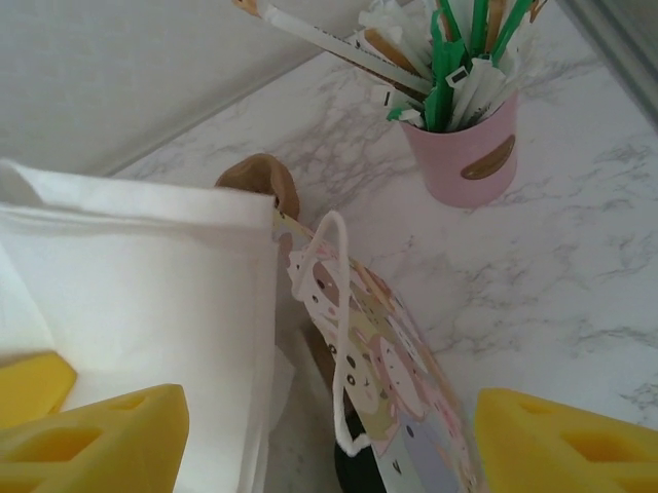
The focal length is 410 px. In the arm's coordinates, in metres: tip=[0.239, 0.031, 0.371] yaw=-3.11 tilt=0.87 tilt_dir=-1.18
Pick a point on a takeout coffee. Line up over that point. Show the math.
Takeout coffee: at (353, 475)
Where the gripper would land: (472, 403)
Gap right in the image ≈ -0.080 m
Gap up in the image ≈ -0.050 m
Image right, in the arm's axes = (cos(yaw), sin(yaw)) = (cos(-3.11), sin(-3.11)) = (-1.000, -0.032)
Image up, in the arm's axes = (-sin(yaw), cos(yaw)) = (0.032, -1.000)
Move = gap right * image right + gap up * image up = -0.080 * (-1.000, -0.032) + (-0.050) * (0.032, -1.000) = (0.078, 0.053) m
Goal = tip + move = (0.239, 0.031) + (0.078, 0.053) = (0.317, 0.084) m
Length of the move = sqrt(0.078^2 + 0.053^2) = 0.094 m
Lined up already (within 0.02 m)? 0.094 >= 0.02, so no
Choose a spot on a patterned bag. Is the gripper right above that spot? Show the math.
Patterned bag: at (403, 382)
Where the gripper would land: (472, 403)
Gap right in the image ≈ -0.021 m
Gap up in the image ≈ 0.013 m
Image right, in the arm's axes = (cos(yaw), sin(yaw)) = (cos(-3.11), sin(-3.11)) = (-1.000, -0.032)
Image up, in the arm's axes = (-sin(yaw), cos(yaw)) = (0.032, -1.000)
Move = gap right * image right + gap up * image up = -0.021 * (-1.000, -0.032) + 0.013 * (0.032, -1.000) = (0.021, -0.012) m
Goal = tip + move = (0.239, 0.031) + (0.021, -0.012) = (0.260, 0.019) m
Length of the move = sqrt(0.021^2 + (-0.012)^2) = 0.024 m
Lined up (within 0.02 m)? 0.024 >= 0.02, so no
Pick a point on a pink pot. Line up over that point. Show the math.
Pink pot: at (468, 154)
Where the gripper would land: (472, 403)
Gap right in the image ≈ 0.031 m
Gap up in the image ≈ 0.206 m
Image right, in the arm's axes = (cos(yaw), sin(yaw)) = (cos(-3.11), sin(-3.11)) = (-1.000, -0.032)
Image up, in the arm's axes = (-sin(yaw), cos(yaw)) = (0.032, -1.000)
Move = gap right * image right + gap up * image up = 0.031 * (-1.000, -0.032) + 0.206 * (0.032, -1.000) = (-0.024, -0.207) m
Goal = tip + move = (0.239, 0.031) + (-0.024, -0.207) = (0.215, -0.176) m
Length of the move = sqrt((-0.024)^2 + (-0.207)^2) = 0.208 m
Lined up already (within 0.02 m)? 0.208 >= 0.02, so no
